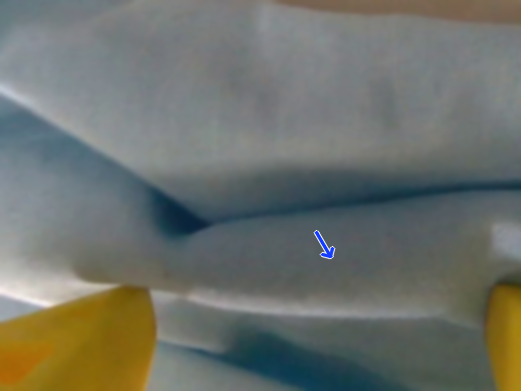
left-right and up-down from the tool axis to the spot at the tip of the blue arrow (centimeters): right: 0.2, then up: 1.2
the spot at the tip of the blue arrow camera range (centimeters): 8.9
